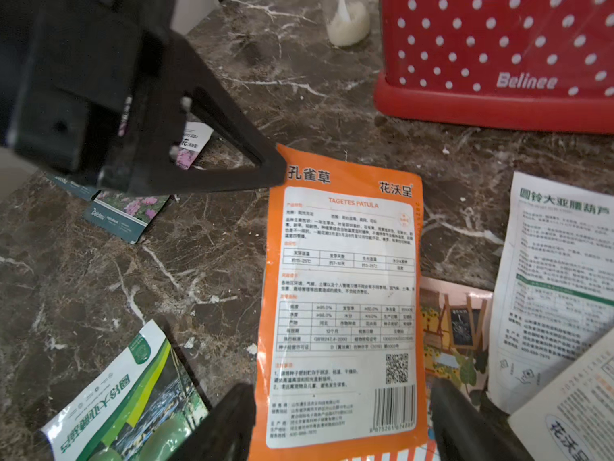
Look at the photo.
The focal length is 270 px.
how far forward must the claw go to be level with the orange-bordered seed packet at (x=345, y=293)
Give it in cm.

The forward offset of the orange-bordered seed packet at (x=345, y=293) from the gripper's fingertips along the approach axis is 7.2 centimeters.

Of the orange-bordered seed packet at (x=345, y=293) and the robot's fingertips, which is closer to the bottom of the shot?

The robot's fingertips are closer to the bottom edge than the orange-bordered seed packet at (x=345, y=293).

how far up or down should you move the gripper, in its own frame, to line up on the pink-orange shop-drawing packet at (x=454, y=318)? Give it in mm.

The up/down move of the end effector in its own frame that lines it up with the pink-orange shop-drawing packet at (x=454, y=318) is 49 millimeters down.

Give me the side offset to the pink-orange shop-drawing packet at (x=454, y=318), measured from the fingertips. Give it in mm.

The arm's lateral step to align the jaws with the pink-orange shop-drawing packet at (x=454, y=318) is 82 millimeters to the right.

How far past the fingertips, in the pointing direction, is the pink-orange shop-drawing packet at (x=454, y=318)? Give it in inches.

Counting only the direction the gripper points, the pink-orange shop-drawing packet at (x=454, y=318) is ahead of the jaw tips by 3.6 inches.

